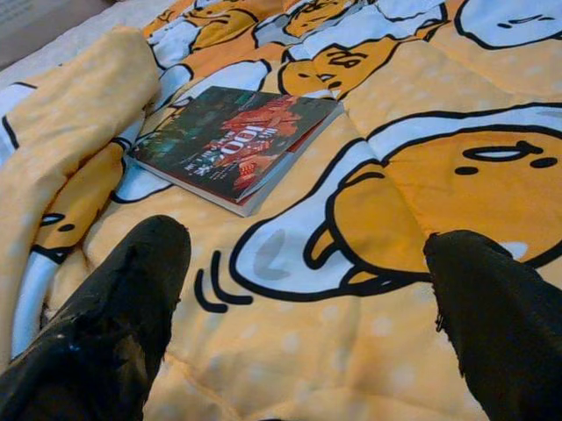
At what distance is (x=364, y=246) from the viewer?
0.22 m

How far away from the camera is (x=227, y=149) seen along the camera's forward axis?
1.093 ft

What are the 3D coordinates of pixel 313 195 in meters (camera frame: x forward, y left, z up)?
(0.257, -0.023, 0.008)

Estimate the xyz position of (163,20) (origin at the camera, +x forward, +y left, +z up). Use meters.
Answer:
(0.875, 0.294, 0.461)

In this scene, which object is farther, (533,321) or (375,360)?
(375,360)

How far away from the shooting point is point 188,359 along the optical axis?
0.23 meters

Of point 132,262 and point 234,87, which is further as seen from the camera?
point 234,87

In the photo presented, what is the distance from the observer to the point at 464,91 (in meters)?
0.28

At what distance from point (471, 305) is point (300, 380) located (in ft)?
0.46

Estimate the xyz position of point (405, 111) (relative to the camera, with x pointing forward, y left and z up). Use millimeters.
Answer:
(287, -100, 77)

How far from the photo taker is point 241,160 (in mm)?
309

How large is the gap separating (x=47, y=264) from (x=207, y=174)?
0.492ft

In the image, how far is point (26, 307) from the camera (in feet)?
0.90

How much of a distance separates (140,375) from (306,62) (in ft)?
1.36

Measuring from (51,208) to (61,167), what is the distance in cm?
4.0

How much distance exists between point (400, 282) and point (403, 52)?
0.26 m

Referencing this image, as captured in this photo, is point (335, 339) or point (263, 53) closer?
point (335, 339)

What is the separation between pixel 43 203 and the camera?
30.8 centimetres

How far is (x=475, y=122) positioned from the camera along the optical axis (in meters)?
0.25

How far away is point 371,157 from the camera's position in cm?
26.2

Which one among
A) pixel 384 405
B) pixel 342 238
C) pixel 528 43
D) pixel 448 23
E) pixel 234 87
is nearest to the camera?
pixel 384 405

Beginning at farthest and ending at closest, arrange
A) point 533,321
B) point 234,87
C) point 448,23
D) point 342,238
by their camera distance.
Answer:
point 234,87 > point 448,23 > point 342,238 > point 533,321

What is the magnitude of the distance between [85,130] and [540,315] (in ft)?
1.34
